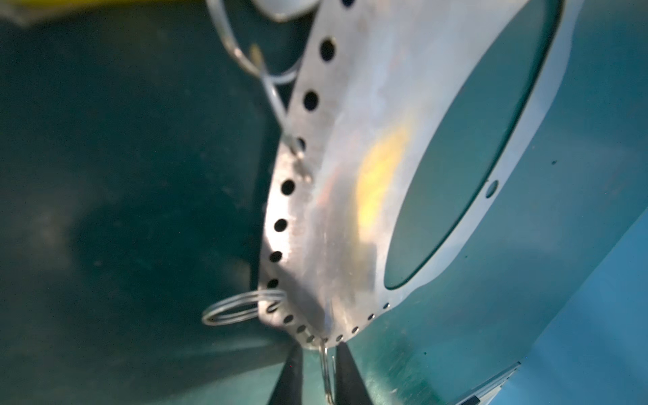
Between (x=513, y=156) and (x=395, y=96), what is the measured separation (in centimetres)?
8.6

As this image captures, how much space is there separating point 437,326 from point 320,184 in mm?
153

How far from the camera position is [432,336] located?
16.7 cm

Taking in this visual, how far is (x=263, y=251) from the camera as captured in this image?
0.064 m

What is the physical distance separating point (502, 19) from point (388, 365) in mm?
167

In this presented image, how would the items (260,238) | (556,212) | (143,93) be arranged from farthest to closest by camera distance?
(556,212)
(260,238)
(143,93)

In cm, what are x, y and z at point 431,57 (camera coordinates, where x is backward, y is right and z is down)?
(-6.1, 3.0, -4.2)

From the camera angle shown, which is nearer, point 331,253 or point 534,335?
point 331,253

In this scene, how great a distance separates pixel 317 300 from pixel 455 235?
79mm

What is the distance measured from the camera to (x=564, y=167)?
141 millimetres

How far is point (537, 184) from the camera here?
0.134 m

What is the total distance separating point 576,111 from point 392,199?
122mm

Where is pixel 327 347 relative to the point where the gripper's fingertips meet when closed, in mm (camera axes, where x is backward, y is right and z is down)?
(-10, 5, 1)

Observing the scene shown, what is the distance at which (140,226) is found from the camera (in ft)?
0.161

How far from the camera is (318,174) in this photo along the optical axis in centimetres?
6.0

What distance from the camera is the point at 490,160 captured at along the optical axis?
3.96 inches

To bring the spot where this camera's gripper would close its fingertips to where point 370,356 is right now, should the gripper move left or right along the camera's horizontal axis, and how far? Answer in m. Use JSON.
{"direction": "right", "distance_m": 0.031}

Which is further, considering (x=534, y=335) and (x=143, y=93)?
(x=534, y=335)

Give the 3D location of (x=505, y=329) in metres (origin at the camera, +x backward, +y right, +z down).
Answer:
(-0.284, 0.234, 0.121)

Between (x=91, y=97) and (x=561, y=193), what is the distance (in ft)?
0.785

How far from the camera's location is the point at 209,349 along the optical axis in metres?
0.074

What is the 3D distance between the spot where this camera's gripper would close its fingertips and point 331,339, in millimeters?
11

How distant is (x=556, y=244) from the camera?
0.699ft

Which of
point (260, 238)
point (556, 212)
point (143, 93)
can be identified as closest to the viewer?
point (143, 93)

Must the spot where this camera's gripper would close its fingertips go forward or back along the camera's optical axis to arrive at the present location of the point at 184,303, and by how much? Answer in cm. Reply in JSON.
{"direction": "back", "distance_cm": 3.2}

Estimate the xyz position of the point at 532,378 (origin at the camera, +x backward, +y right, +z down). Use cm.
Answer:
(-51.0, 48.5, 32.1)

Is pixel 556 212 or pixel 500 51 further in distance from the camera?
pixel 556 212
